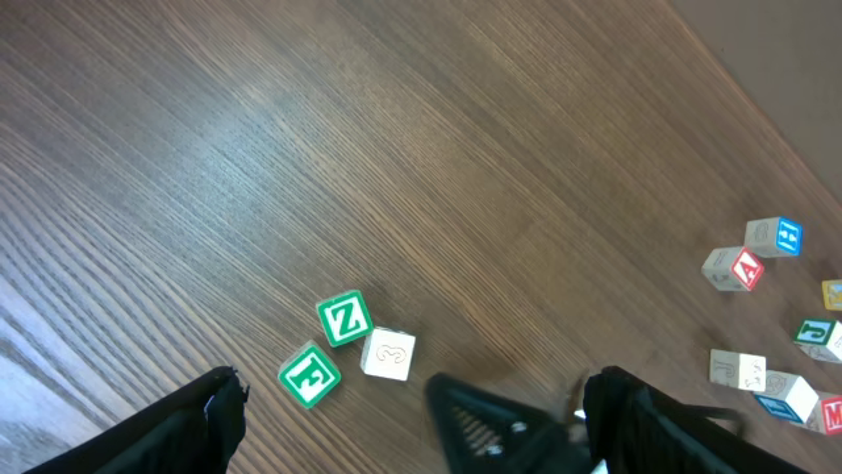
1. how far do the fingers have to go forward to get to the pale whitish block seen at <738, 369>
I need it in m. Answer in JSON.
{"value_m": 0.208}
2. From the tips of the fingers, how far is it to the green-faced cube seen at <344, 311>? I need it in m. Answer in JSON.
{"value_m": 0.192}
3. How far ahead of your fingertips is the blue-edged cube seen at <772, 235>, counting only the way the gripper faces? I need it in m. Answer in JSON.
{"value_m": 0.282}
